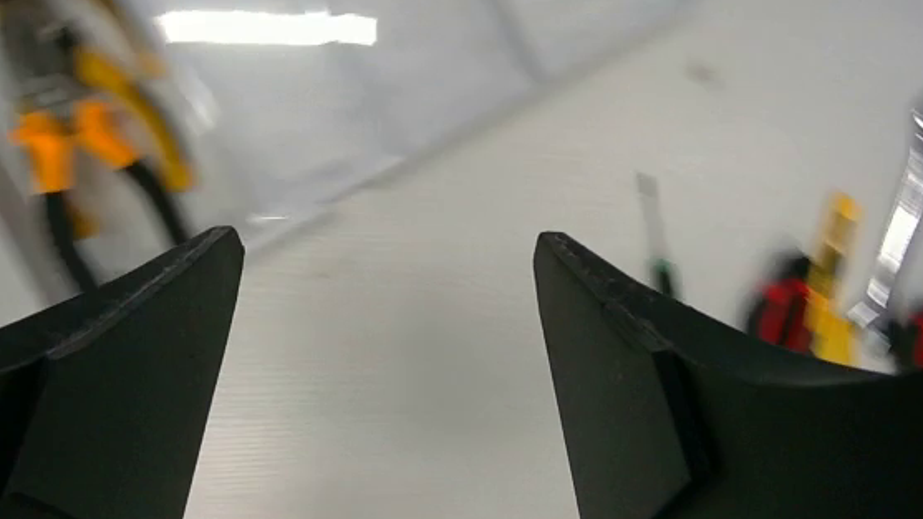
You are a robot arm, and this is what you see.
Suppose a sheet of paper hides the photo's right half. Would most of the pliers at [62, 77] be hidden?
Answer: no
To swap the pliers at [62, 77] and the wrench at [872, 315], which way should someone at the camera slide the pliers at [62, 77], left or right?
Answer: right
